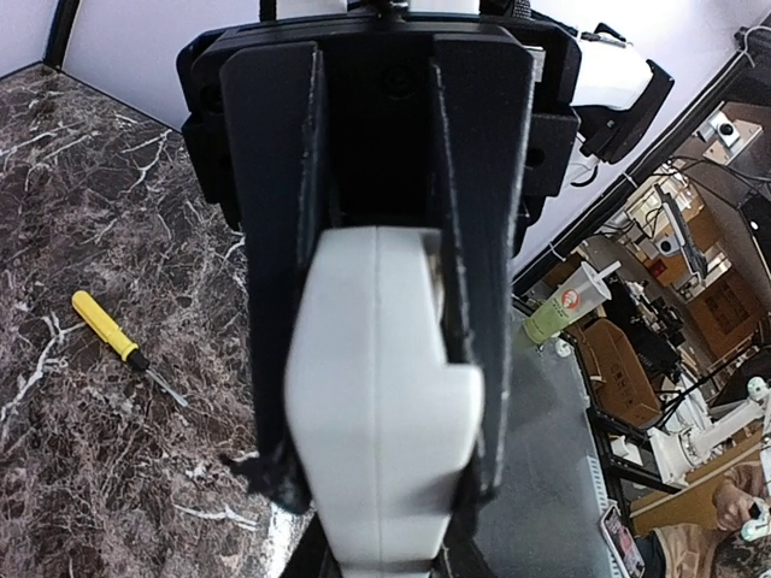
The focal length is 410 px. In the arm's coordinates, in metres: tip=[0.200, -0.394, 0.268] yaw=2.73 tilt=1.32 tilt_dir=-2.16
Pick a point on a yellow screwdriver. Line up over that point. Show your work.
Yellow screwdriver: at (100, 322)
Spot straight below the gripper: below the picture
Gap right in the picture ≈ -0.138 m
Gap up in the picture ≈ 0.181 m
Picture right, in the arm's axes = (cos(yaw), sin(yaw)) = (cos(2.73), sin(2.73)) = (-0.916, 0.400)
Picture up, in the arm's axes = (-sin(yaw), cos(yaw)) = (-0.400, -0.916)
Move = gap right × picture right + gap up × picture up = -0.138 × (-0.916, 0.400) + 0.181 × (-0.400, -0.916) = (0.054, -0.221) m
Goal = tip + move = (0.200, -0.394) + (0.054, -0.221) = (0.254, -0.615) m
Length of the move = √(0.054² + (-0.221)²) = 0.228 m
Lined up already (within 0.02 m)? 0.228 ≥ 0.02, so no
